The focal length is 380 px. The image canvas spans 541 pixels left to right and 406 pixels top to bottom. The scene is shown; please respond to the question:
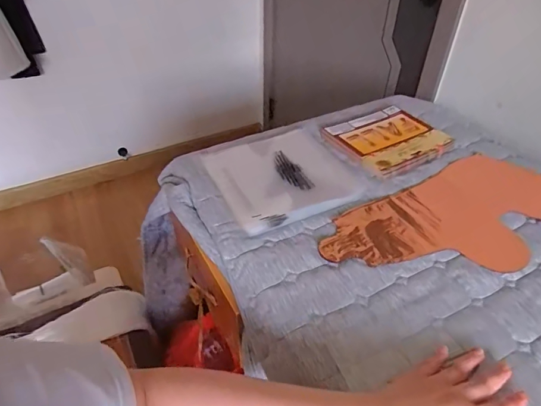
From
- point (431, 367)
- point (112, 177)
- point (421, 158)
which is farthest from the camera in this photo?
point (112, 177)

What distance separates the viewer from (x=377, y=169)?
662 millimetres

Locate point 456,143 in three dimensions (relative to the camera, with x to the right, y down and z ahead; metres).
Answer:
(0.356, -0.113, 0.733)

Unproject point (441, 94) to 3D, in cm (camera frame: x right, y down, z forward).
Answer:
(46.9, -29.7, 105.5)

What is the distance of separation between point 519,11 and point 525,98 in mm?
207

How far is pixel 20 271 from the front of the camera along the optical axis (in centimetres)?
114.3

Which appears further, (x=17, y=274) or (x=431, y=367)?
(x=17, y=274)

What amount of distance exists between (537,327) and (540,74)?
2.495 feet

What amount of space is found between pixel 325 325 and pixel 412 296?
12.1 cm

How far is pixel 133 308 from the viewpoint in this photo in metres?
0.81

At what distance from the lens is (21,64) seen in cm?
115.3

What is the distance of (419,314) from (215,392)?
0.839ft

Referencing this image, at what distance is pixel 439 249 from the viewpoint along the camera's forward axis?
53.7 cm

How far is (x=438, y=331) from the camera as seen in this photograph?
0.44 metres

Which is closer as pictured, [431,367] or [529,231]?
[431,367]

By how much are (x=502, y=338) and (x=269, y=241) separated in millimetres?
302

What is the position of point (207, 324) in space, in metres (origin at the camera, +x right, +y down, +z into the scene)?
(-0.114, 0.220, 0.697)

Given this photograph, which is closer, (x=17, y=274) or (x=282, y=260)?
(x=282, y=260)

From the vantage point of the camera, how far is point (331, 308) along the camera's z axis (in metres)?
0.47

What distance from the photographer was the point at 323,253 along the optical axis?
0.53 metres

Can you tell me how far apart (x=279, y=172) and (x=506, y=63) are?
0.72 meters

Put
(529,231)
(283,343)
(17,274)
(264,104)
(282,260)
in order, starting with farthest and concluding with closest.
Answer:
1. (264,104)
2. (17,274)
3. (529,231)
4. (282,260)
5. (283,343)

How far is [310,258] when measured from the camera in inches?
20.50
